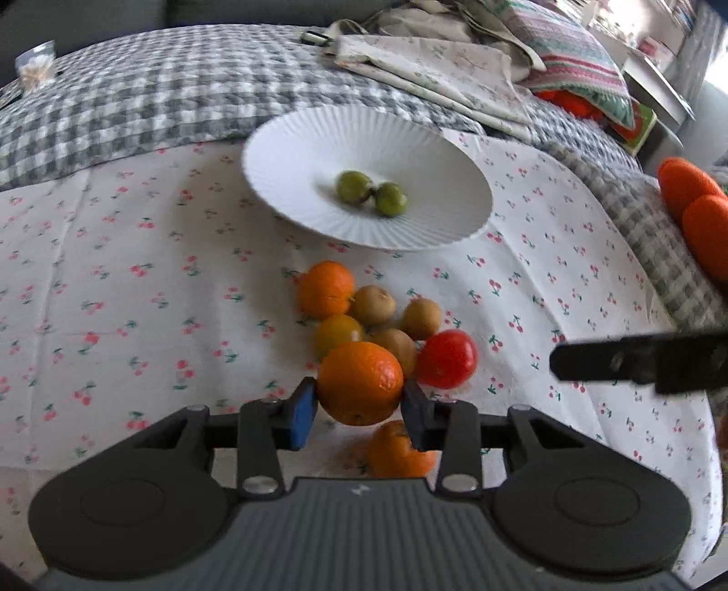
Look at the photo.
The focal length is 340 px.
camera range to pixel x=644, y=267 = 31.7 cm
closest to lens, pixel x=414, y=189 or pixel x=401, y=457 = pixel x=401, y=457
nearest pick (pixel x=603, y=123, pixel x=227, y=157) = pixel x=227, y=157
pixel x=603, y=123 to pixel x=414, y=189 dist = 73.7 cm
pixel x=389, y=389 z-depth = 12.8 cm
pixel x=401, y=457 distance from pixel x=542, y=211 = 32.6 cm
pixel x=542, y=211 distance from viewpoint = 34.2 cm
